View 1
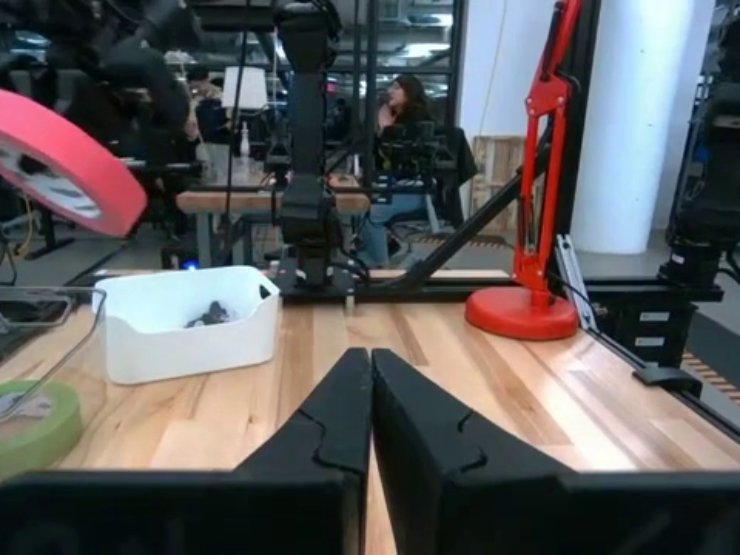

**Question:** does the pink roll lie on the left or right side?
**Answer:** Left

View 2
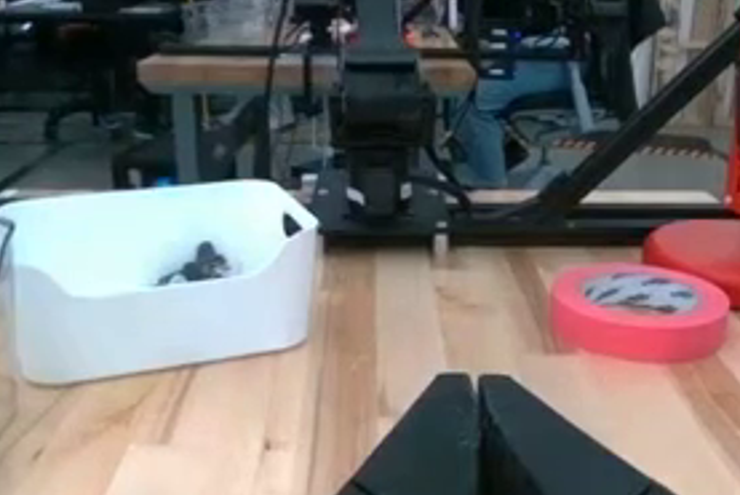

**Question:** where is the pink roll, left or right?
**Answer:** Right

